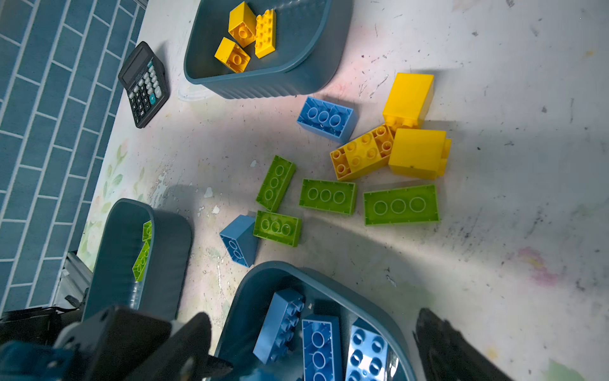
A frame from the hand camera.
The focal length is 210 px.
is the spot at pixel (139, 270) behind the spot at pixel (304, 245) depth-wise Yes.
Please report the distance between the lens and the spot at pixel (548, 266). [centimeters] A rough figure will do. Just the number. 15
Please identify which of the spot at pixel (551, 307) and the spot at pixel (230, 275) is nearest the camera. spot at pixel (551, 307)
dist the spot at pixel (230, 275) to the spot at pixel (139, 270) in centimeters? A rough figure will do. Just the number. 21
Is the spot at pixel (250, 190) located more distant from the camera compared to the spot at pixel (522, 256)? Yes.
Estimate the distance that separates the spot at pixel (304, 245) and the spot at pixel (250, 190). [centimeters] A rough figure will do. Just the number. 11
